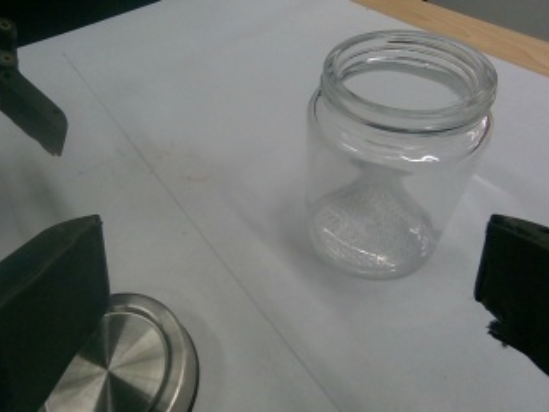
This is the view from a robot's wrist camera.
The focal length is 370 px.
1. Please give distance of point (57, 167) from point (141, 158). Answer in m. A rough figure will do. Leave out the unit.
0.06
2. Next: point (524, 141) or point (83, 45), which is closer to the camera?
point (524, 141)
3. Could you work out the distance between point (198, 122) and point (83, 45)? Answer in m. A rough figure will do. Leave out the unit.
0.20
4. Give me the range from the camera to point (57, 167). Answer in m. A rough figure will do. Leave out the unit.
0.27
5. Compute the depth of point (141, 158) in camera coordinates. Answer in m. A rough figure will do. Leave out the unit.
0.27
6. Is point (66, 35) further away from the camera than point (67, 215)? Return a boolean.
True
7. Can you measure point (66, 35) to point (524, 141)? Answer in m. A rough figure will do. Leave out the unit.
0.45
